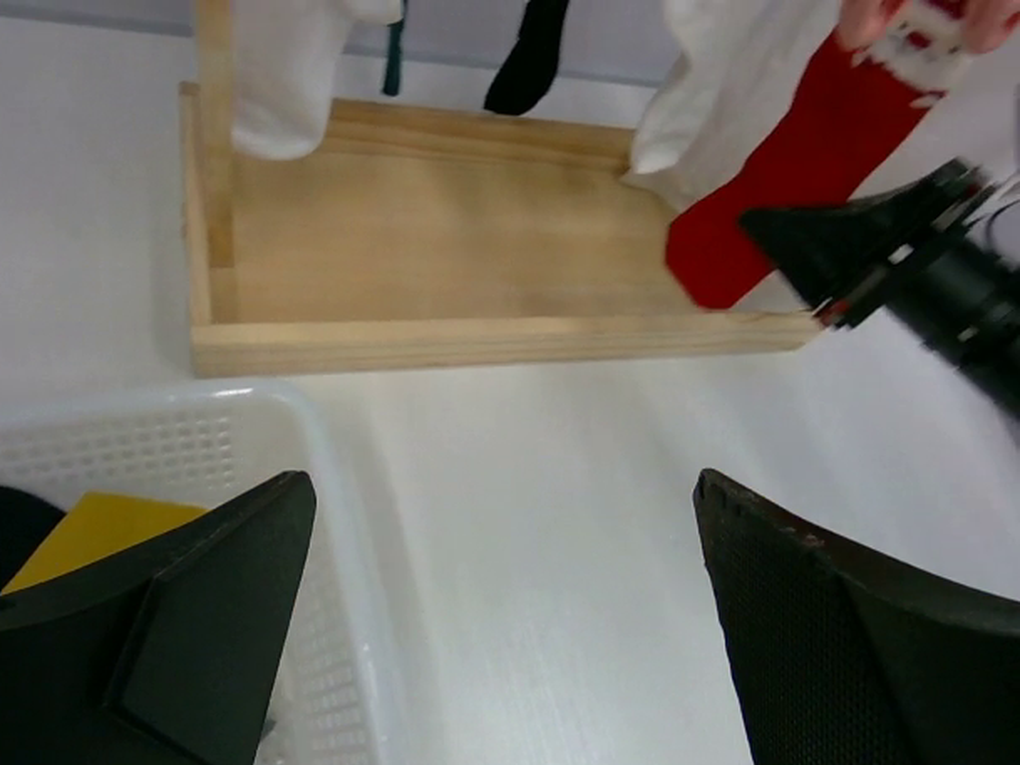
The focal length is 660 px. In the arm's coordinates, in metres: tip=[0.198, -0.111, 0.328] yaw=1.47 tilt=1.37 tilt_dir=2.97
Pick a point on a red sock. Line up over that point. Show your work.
Red sock: pixel (850, 116)
Spot straight below the gripper: (365, 629)
Gap right in the picture ≈ 0.225 m
Gap up in the picture ≈ 0.265 m
Picture right, in the arm's axes = (cos(yaw), sin(yaw)) = (cos(1.47), sin(1.47)) = (0.101, 0.995)
Picture up, in the arm's axes = (-sin(yaw), cos(yaw)) = (-0.995, 0.101)
Move = gap right × picture right + gap up × picture up = 0.225 × (0.101, 0.995) + 0.265 × (-0.995, 0.101) = (-0.241, 0.251) m
New position = tip + move = (0.198, -0.111) + (-0.241, 0.251) = (-0.043, 0.140) m
Distance to move = √((-0.241)² + 0.251²) = 0.348 m
Already lined up (within 0.02 m)? 0.348 ≥ 0.02, so no
